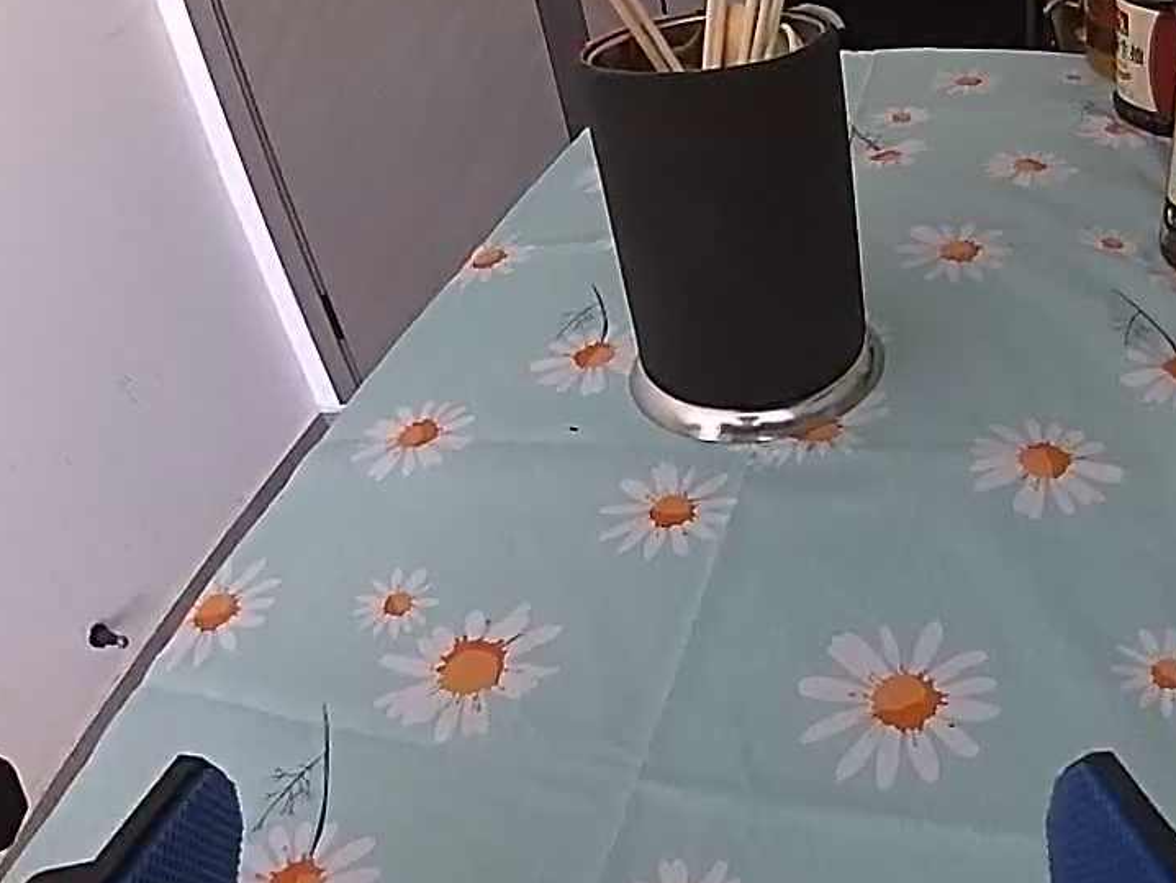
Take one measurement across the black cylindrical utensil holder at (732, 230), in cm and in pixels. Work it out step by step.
Real size ~ 10.3 cm
Edges: (613, 240), (857, 211)
Apparent size = sqrt((857 - 613)**2 + (240 - 211)**2) = 246 px
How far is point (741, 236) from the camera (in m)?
0.384
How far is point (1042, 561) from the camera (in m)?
0.349
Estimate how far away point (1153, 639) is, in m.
0.311
